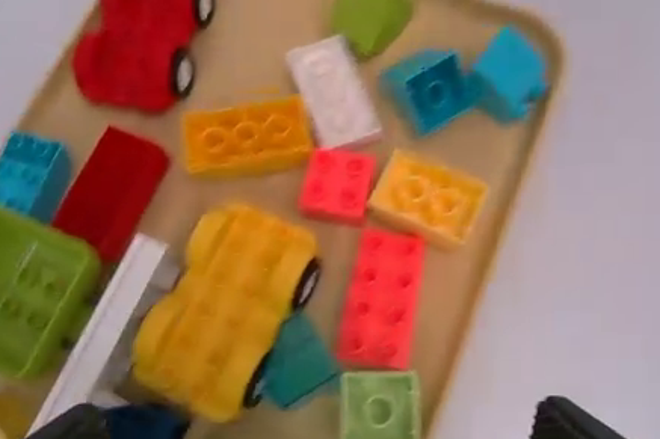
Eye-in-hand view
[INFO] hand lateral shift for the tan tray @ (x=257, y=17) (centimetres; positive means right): -4
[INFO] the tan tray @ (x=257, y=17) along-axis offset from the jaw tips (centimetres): 30
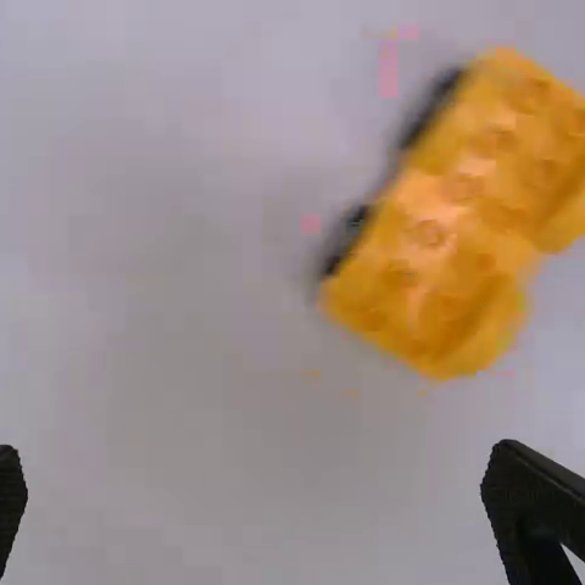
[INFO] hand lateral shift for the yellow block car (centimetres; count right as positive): 6
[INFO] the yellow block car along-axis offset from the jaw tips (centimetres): 7
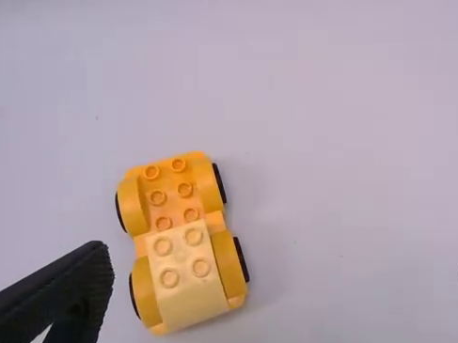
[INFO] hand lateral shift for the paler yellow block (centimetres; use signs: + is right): -5
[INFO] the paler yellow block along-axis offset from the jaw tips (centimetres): 7
